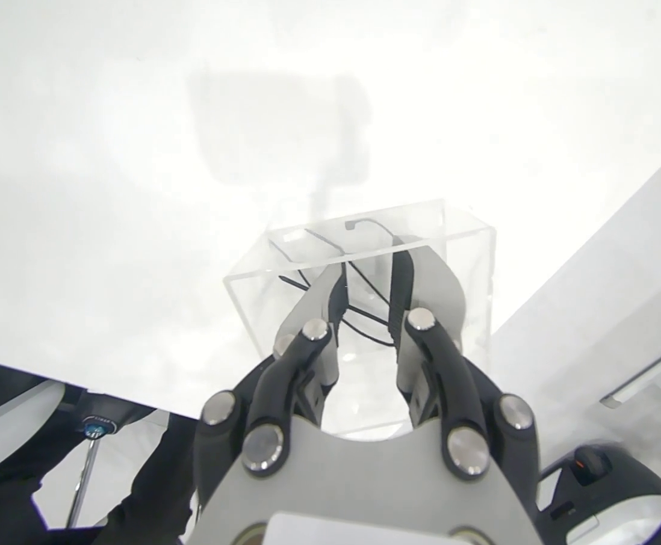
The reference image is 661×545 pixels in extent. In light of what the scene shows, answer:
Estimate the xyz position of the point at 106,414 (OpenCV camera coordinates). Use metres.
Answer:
(-0.459, 0.295, 0.657)

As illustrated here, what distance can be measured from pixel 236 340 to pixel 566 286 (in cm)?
112.8

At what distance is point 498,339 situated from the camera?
96.8cm

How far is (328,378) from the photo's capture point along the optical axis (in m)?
0.091

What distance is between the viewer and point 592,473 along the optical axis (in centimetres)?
117.5

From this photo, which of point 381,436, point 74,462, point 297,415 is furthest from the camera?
point 74,462

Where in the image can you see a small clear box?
(249, 304)

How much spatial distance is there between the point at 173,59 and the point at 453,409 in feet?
0.481

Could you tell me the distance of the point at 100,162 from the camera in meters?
0.123

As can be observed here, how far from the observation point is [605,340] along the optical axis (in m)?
0.952

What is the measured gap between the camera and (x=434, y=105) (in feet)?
0.337

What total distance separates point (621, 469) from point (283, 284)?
195.8 cm

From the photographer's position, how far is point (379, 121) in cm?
10.7

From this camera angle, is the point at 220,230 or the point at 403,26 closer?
the point at 403,26

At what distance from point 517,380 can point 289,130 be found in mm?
1361

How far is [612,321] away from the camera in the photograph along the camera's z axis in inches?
35.73

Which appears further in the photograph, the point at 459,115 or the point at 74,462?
the point at 74,462

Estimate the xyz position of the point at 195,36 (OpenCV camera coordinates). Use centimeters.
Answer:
(-4.7, -8.5, 9.9)
